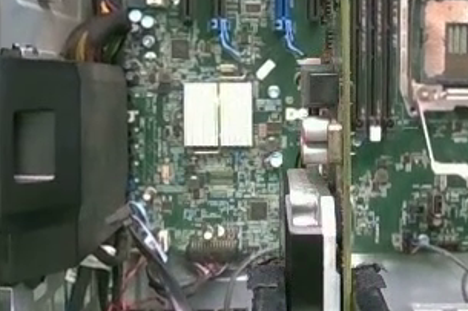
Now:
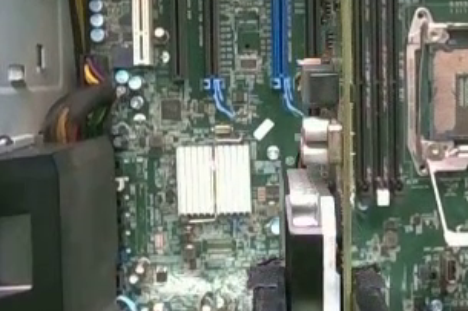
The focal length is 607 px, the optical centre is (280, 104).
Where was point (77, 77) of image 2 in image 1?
[94, 12]
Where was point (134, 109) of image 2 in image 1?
[145, 47]
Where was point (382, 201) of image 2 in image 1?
[375, 137]
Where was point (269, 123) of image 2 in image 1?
[270, 64]
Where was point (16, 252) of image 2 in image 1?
[41, 145]
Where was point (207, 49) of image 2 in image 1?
out of view
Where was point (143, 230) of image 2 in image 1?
[150, 161]
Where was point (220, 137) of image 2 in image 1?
[224, 75]
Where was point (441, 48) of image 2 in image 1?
out of view
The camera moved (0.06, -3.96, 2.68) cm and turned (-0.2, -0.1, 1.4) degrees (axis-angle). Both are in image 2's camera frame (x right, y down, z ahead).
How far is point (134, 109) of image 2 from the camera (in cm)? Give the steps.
In image 1: (145, 47)
Lens distortion: small
With the camera's turn undone = (145, 47) rotated by (0.2, 0.1, -1.4) degrees = (145, 48)
Disparity in y = 48 - 109 = -61 px
Pixels from centre = 48 - 104 = -56 px
Depth = (focal length × move down - pixels from centre × move ahead) / disparity = (607 × (-3.96) - (-56) × 2.68) / (-61) = (-2403.72 - (-150.08)) / (-61) = -2253.64 / (-61) = 36.9 cm
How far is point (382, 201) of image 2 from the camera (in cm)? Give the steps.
In image 1: (375, 137)
Lens distortion: small
With the camera's turn undone = (375, 137) rotated by (0.2, 0.1, -1.4) degrees = (377, 133)
Disparity in y = 133 - 201 = -68 px
Pixels from centre = 133 - 104 = 29 px
Depth = (focal length × move down - pixels from centre × move ahead) / disparity = (607 × (-3.96) - 29 × 2.68) / (-68) = (-2403.72 - 77.72) / (-68) = -2481.44 / (-68) = 36.5 cm
